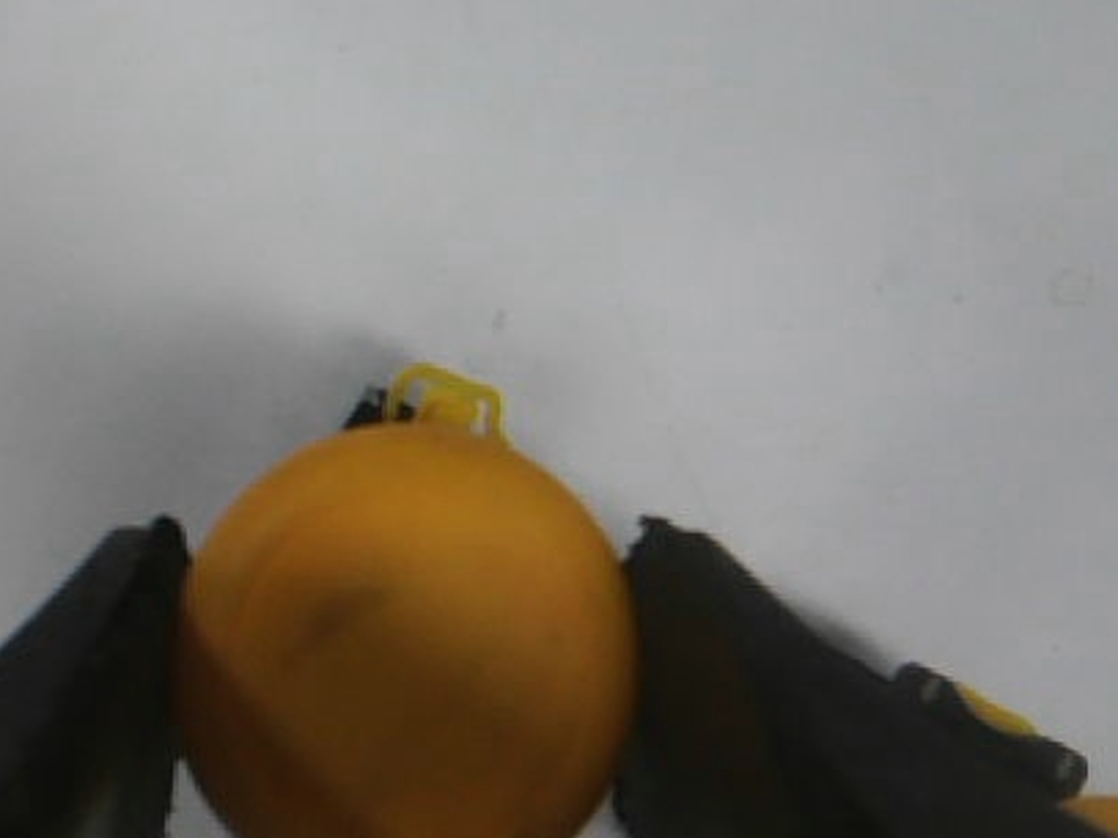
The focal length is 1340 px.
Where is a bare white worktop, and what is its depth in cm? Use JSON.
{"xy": [407, 48], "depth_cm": 18.8}
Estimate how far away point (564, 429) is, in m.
0.188
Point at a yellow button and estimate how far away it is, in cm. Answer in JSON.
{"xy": [407, 666], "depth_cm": 11.0}
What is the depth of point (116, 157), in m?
0.183
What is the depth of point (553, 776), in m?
0.111
